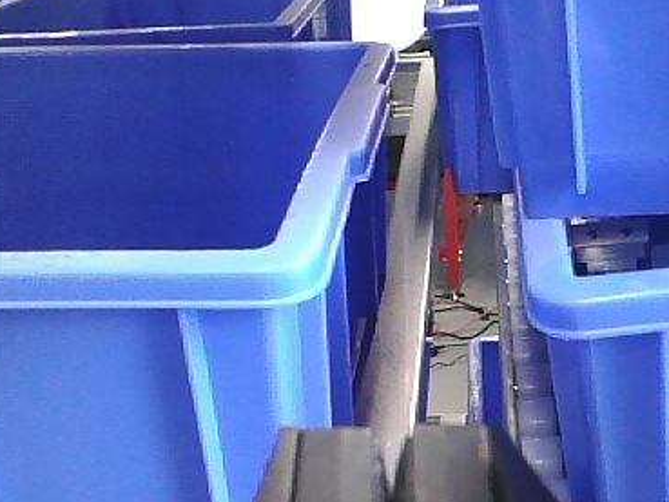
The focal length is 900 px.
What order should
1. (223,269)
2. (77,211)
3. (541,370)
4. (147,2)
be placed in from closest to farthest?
(223,269), (541,370), (77,211), (147,2)

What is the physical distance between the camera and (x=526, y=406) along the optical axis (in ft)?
1.605

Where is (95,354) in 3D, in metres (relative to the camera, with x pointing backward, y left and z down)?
(-0.320, 0.084, 0.036)

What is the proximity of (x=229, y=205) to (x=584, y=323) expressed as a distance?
1.225 feet

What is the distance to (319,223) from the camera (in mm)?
313

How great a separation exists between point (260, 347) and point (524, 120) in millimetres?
129

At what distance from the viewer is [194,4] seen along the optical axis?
106.0 centimetres

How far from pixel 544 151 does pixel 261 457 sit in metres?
0.158

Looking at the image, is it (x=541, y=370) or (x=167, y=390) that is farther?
(x=541, y=370)

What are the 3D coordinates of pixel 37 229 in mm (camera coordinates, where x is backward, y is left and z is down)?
(-669, 217, -16)

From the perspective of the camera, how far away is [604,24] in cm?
30.3

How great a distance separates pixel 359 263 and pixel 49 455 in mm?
252

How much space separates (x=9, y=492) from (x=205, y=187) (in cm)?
30.7

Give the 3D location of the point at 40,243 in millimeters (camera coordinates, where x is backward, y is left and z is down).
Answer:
(-676, 216, -6)

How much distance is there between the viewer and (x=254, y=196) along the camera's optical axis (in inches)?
24.47

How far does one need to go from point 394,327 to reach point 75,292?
30.9 cm

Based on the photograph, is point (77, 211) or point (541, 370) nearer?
point (541, 370)

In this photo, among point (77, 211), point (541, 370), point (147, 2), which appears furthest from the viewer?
point (147, 2)

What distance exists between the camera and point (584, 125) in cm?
32.4

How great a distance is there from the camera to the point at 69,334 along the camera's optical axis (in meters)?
0.317

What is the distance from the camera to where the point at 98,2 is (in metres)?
1.029

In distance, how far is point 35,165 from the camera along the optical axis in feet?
2.109

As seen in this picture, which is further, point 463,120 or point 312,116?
point 463,120
